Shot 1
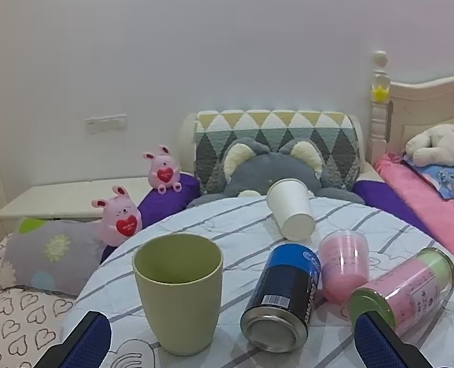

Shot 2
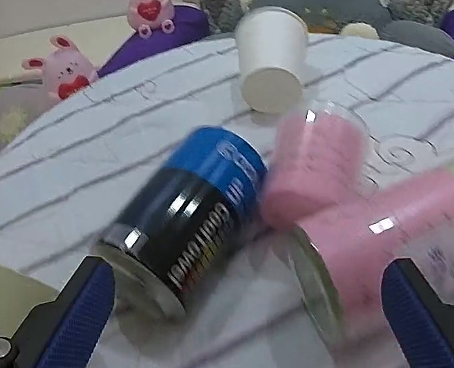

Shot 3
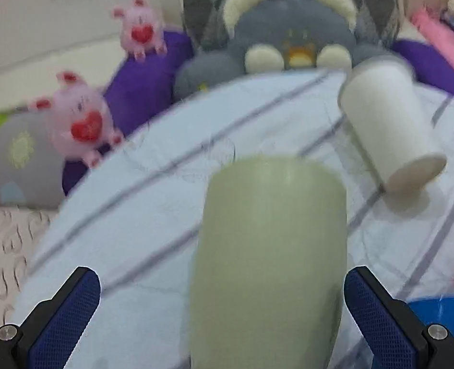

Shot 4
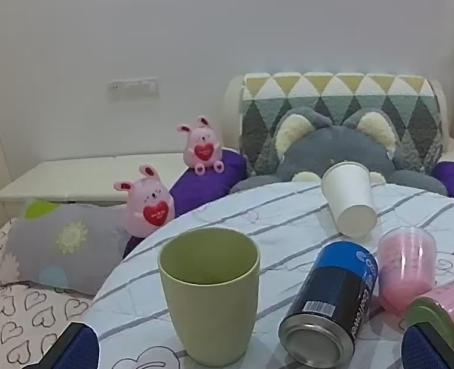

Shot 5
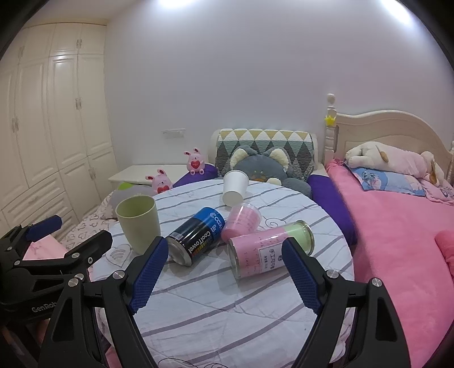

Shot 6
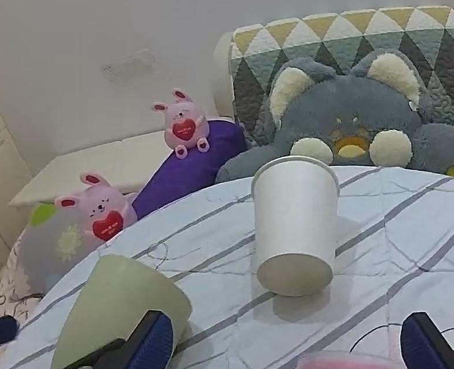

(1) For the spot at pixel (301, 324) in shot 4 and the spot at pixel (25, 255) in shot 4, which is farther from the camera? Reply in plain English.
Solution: Ranking the spot at pixel (301, 324) in shot 4 and the spot at pixel (25, 255) in shot 4 by depth, the farther comes out as the spot at pixel (25, 255) in shot 4.
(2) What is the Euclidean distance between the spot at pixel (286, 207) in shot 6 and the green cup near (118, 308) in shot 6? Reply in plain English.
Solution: The segment joining the spot at pixel (286, 207) in shot 6 and the green cup near (118, 308) in shot 6 has a length of 131 mm.
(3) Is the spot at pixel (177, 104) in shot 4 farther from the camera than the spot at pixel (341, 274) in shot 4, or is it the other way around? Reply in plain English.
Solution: Between the spot at pixel (341, 274) in shot 4 and the spot at pixel (177, 104) in shot 4, the one that lies farther from the camera is the spot at pixel (177, 104) in shot 4.
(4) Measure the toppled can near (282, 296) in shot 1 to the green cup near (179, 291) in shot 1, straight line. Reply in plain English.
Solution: Measured point to point, the toppled can near (282, 296) in shot 1 and the green cup near (179, 291) in shot 1 are 93 mm apart.
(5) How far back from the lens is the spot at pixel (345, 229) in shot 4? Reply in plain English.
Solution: From where the picture was taken, the spot at pixel (345, 229) in shot 4 is about 438 mm away.
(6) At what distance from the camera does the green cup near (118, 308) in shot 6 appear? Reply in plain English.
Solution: The distance from the camera to the green cup near (118, 308) in shot 6 comes out to 202 mm.
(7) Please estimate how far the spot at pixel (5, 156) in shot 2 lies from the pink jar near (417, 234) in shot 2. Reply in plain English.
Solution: distance from the spot at pixel (5, 156) in shot 2 to the pink jar near (417, 234) in shot 2 is roughly 389 mm
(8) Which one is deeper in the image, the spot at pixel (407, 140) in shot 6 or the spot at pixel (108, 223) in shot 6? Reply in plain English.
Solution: Depth comparison of the spot at pixel (108, 223) in shot 6 and the spot at pixel (407, 140) in shot 6: the farther is the spot at pixel (407, 140) in shot 6.
